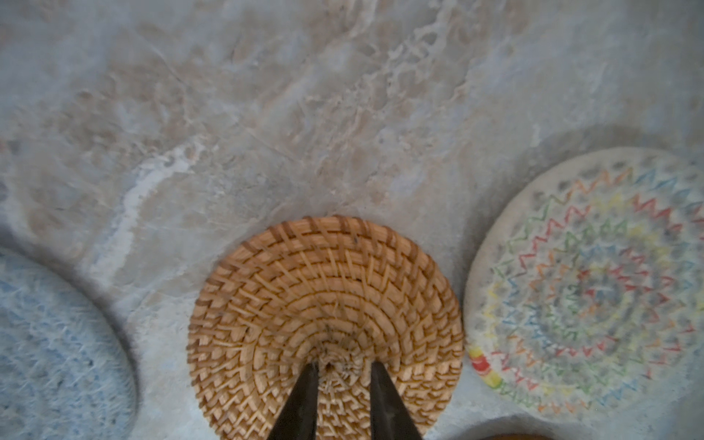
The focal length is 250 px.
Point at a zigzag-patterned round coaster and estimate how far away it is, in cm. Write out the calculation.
Pixel: (585, 294)
Edges: (584, 155), (584, 417)
Size in pixels = 417 - 155 = 262 px
Actual size: about 10.2 cm
Distance = focal length * actual size / size in pixels = 250 * 10.2 / 262 = 9.7 cm
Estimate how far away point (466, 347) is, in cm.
9.8
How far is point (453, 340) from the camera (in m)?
0.097
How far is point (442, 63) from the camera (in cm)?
8.1
